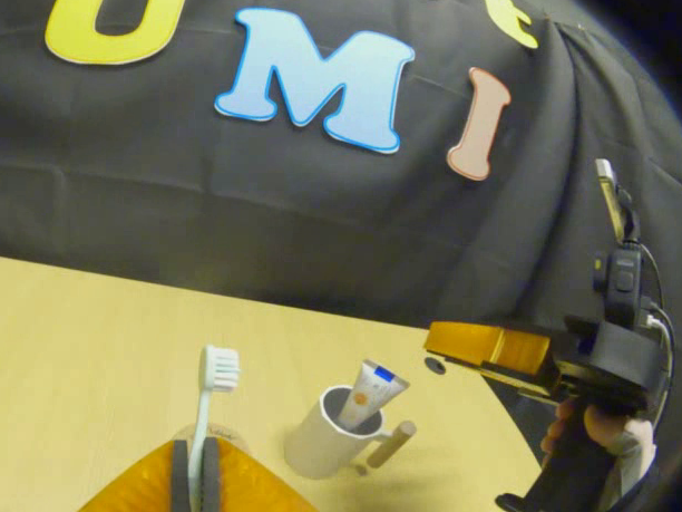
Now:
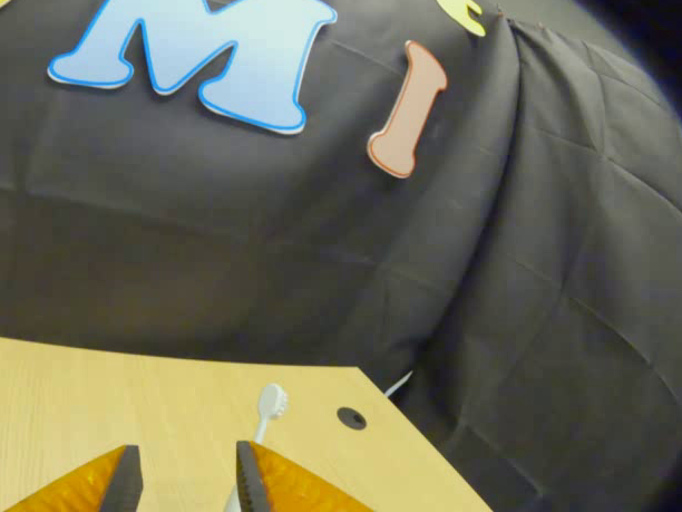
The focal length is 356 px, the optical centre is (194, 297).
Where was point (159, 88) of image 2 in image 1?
[296, 121]
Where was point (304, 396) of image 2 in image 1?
[402, 347]
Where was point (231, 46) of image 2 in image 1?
[342, 87]
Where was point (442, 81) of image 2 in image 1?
[506, 97]
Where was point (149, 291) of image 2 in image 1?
[297, 264]
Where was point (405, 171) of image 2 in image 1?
[481, 175]
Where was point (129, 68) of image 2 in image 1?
[273, 105]
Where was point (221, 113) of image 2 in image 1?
[340, 139]
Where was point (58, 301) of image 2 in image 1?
[232, 270]
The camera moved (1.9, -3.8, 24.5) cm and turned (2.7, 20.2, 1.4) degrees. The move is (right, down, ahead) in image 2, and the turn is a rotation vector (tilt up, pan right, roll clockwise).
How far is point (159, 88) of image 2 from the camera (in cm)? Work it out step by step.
Match in image 1: (296, 121)
Lens distortion: too large to triangulate
Depth by eye ~ 43.9 cm
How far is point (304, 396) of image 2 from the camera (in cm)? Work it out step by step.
Match in image 1: (402, 347)
Lens distortion: too large to triangulate
Depth by eye ~ 51.6 cm
